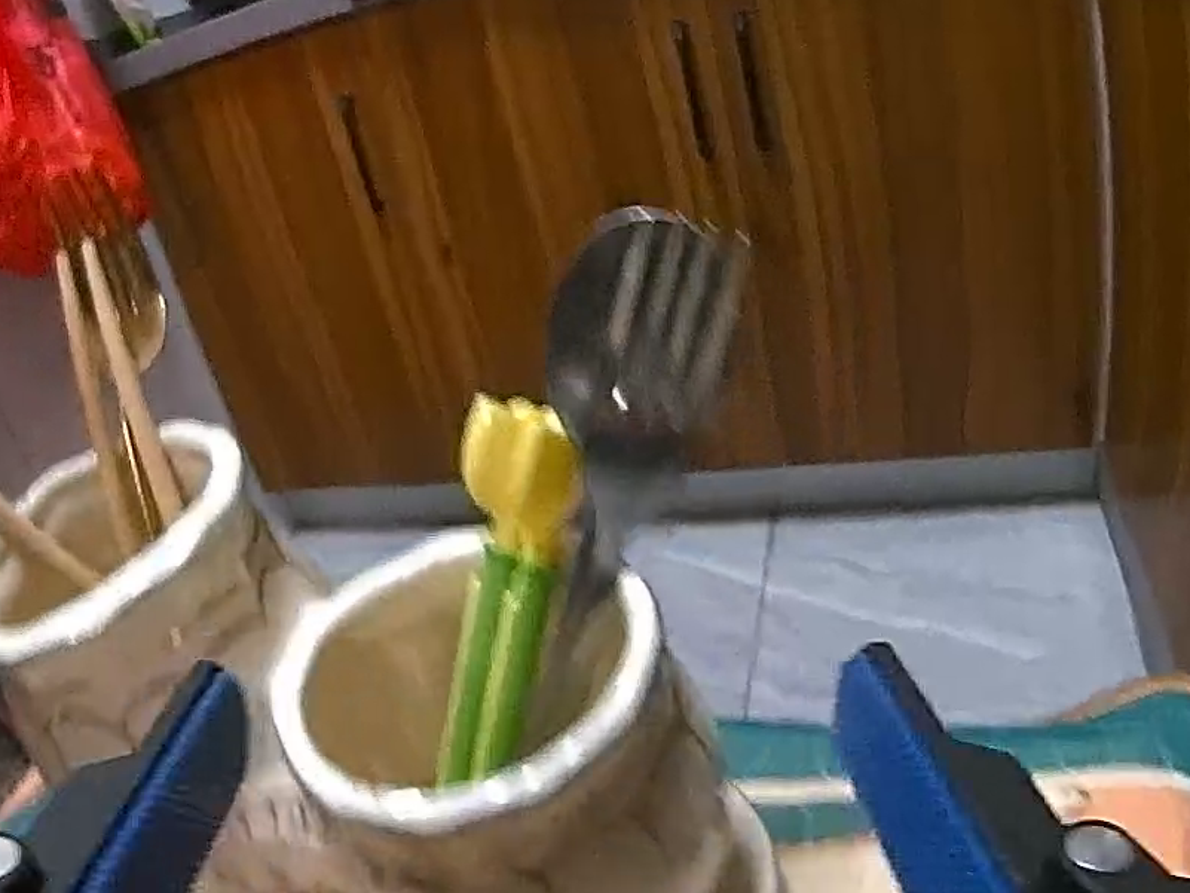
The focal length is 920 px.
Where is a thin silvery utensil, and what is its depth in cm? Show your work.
Position in the image: (639, 330)
Edges: (553, 694), (668, 214)
Apparent size = √((668 − 553)² + (694 − 214)²) = 494 px
Real size ≈ 10.2 cm
Distance from the camera = focal length × real size / apparent size = 920 × 10.2 / 494 = 19.0 cm
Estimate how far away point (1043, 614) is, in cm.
91.6
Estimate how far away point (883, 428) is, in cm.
106.0
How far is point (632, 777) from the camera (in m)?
0.160
